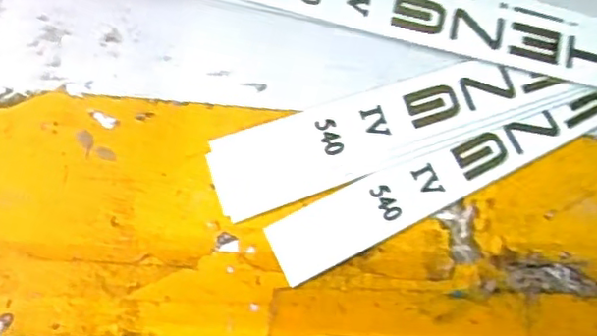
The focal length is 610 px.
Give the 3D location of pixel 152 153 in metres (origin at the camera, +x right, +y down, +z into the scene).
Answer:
(-0.045, -0.004, 0.184)

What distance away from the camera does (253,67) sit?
0.197 metres

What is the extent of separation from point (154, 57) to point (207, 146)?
33mm

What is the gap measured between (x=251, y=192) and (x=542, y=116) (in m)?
0.100

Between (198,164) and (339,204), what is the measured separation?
1.78 inches

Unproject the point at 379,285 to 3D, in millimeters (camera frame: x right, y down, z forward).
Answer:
(25, 37, 187)

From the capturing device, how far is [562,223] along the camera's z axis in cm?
20.2

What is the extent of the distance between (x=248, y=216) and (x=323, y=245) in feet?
0.080

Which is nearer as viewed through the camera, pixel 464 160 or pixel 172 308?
pixel 172 308

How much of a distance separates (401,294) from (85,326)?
0.095 m

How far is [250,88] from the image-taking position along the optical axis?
19.6 cm

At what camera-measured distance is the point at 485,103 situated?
0.207m

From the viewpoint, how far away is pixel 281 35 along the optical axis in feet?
0.656

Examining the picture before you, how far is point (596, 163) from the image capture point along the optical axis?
21.0 cm

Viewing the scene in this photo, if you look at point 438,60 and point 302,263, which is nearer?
point 302,263

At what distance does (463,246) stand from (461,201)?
0.014m

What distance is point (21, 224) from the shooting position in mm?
172

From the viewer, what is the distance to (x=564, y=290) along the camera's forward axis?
196mm

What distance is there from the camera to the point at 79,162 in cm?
17.9

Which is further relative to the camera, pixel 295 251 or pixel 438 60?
pixel 438 60

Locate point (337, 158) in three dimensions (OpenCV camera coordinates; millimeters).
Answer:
(12, -2, 193)
